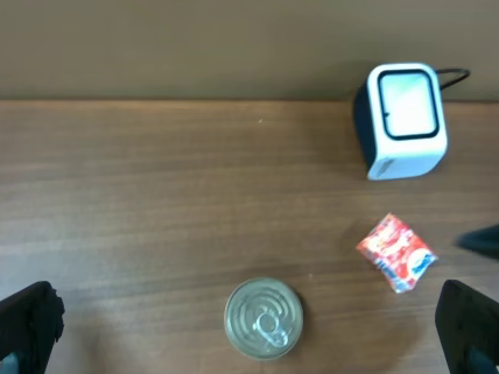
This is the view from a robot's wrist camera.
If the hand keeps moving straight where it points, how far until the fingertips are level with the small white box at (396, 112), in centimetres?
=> 34.6 centimetres
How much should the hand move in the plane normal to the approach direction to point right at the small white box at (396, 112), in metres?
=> Right: 0.169 metres, down: 0.062 metres
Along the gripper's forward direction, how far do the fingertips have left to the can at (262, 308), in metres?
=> 0.199 metres
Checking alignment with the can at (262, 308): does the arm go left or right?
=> Right
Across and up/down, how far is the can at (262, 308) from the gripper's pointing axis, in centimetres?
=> Right: 1.3 centimetres, down: 21.3 centimetres
